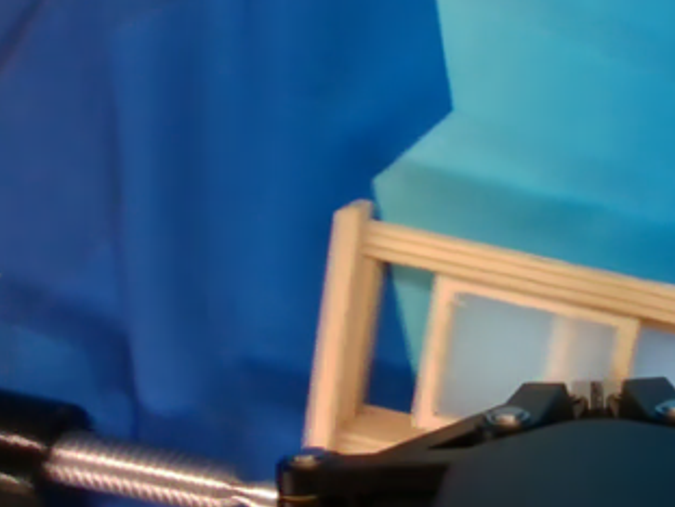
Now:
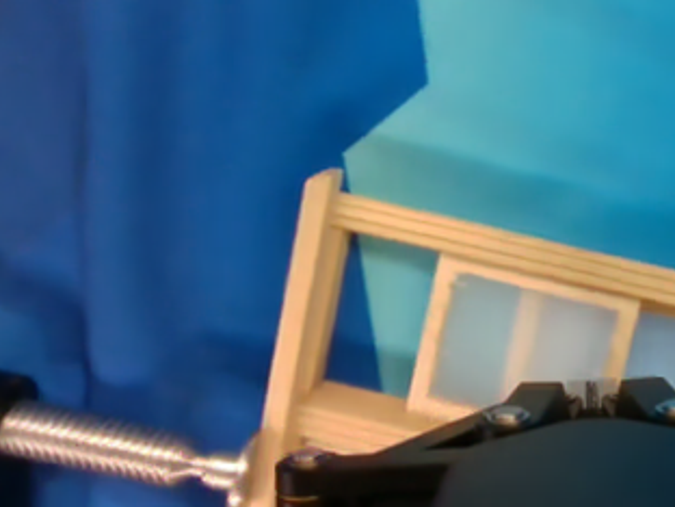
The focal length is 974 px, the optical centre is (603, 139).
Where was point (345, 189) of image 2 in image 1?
[376, 218]
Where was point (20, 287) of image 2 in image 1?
[65, 318]
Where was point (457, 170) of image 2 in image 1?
[484, 195]
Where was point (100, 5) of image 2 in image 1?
[124, 42]
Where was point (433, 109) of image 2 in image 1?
[459, 136]
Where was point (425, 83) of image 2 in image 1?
[450, 109]
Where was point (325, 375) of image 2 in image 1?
[366, 403]
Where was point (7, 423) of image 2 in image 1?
[59, 453]
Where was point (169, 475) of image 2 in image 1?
[216, 503]
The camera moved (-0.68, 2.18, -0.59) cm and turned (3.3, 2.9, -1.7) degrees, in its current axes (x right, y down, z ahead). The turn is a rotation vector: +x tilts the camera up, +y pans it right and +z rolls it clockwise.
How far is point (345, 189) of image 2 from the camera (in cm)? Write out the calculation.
In image 1: (376, 218)
Lens distortion: small
Corrected for the turn = (376, 218) rotated by (-3.3, -2.9, 1.7) degrees = (319, 269)
Parallax in y = 269 − 189 = 80 px
Pixels from centre = 269 − 139 = 130 px
Depth = (focal length × move down − pixels from centre × move ahead) / parallax = (974 × 2.18 − 130 × (-0.59)) / 80 = (2123.32 − (-76.7)) / 80 = 2200.02 / 80 = 27.5 cm
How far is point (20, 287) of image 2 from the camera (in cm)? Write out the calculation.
In image 1: (65, 318)
Lens distortion: small
Corrected for the turn = (65, 318) rotated by (-3.3, -2.9, 1.7) degrees = (-15, 366)
Parallax in y = 366 − 287 = 79 px
Pixels from centre = 366 − 139 = 227 px
Depth = (focal length × move down − pixels from centre × move ahead) / parallax = (974 × 2.18 − 227 × (-0.59)) / 79 = (2123.32 − (-133.93)) / 79 = 2257.25 / 79 = 28.6 cm
